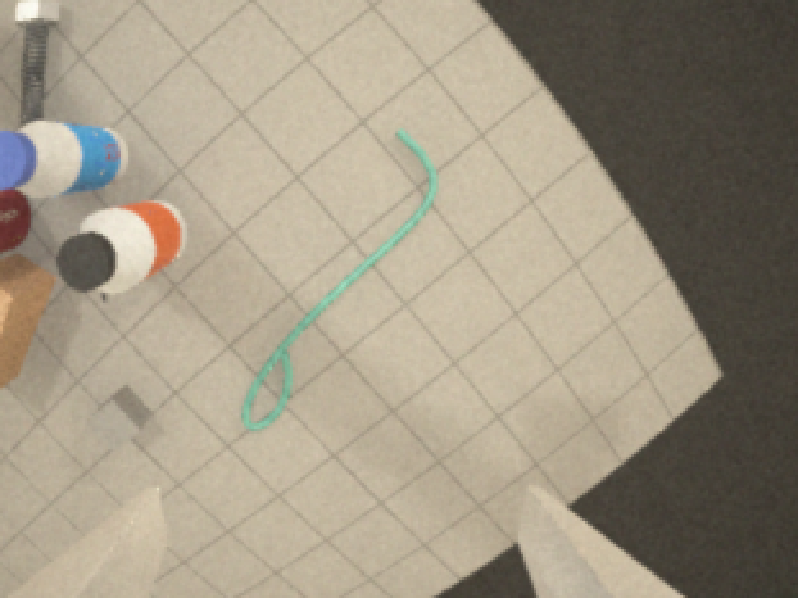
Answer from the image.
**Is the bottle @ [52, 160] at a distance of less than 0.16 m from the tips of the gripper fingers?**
No.

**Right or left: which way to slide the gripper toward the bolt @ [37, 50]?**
Left.

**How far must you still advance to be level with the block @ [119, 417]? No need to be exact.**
Approximately 0.26 m.

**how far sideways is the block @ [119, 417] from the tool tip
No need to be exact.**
Left by 0.16 m.

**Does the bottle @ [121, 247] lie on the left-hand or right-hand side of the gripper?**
Left.

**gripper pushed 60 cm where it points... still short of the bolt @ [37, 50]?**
No.

